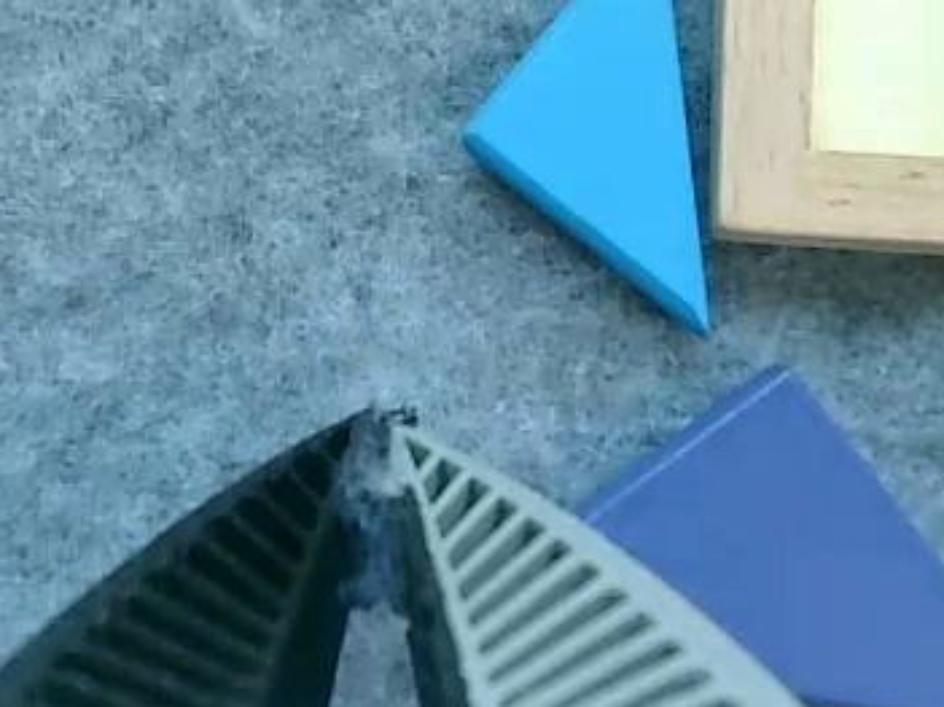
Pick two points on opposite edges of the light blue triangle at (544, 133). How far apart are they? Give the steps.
True span: about 2.3 cm
Edge pixels: (466, 142), (688, 118)
Span in pixels = sqrt((688 - 466)^2 + (142 - 118)^2) = 223 px
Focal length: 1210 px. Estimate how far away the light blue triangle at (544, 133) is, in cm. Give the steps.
Distance = focal length * true span / span in pixels = 1210 * 2.3 / 223 = 12.5 cm
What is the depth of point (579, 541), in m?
0.101
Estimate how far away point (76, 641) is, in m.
0.090
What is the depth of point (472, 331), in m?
0.135
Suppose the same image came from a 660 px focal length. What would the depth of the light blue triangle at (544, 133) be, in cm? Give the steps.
Distance = focal length * true span / span in pixels = 660 * 2.3 / 223 = 6.8 cm
